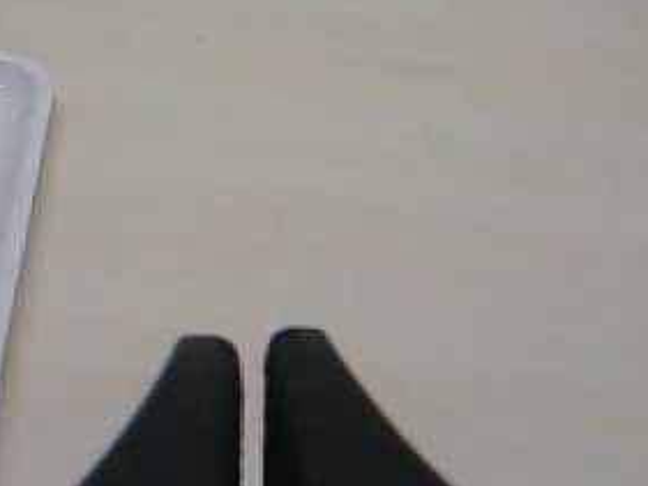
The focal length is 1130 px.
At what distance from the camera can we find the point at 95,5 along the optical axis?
0.568 metres

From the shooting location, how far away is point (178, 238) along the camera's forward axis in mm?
436

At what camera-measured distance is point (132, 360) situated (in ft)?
1.259

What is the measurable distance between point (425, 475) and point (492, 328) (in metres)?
0.341

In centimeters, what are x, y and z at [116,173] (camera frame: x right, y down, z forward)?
(-8.5, -2.8, 46.1)

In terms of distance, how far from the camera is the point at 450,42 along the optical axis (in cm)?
59.3

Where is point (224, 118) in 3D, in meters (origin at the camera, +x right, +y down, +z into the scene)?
(-0.044, -0.056, 0.505)

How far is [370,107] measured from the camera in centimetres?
53.0

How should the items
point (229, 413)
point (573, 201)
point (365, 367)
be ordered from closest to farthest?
point (229, 413) → point (365, 367) → point (573, 201)

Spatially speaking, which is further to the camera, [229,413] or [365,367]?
[365,367]

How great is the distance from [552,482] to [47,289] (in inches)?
7.14

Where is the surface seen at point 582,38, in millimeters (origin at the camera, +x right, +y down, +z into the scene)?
(137, -110, 616)

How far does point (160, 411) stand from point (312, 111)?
0.429m

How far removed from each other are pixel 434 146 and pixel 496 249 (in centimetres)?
7.1

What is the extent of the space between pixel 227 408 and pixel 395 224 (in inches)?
14.38

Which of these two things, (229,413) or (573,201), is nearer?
(229,413)

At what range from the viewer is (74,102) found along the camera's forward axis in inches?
19.55

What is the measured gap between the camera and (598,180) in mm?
510

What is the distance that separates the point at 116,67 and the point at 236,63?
5.9cm

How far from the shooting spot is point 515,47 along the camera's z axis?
1.962 feet

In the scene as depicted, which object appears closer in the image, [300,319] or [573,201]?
[300,319]

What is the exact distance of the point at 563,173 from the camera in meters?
0.511

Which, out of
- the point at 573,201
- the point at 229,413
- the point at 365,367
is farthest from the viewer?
the point at 573,201
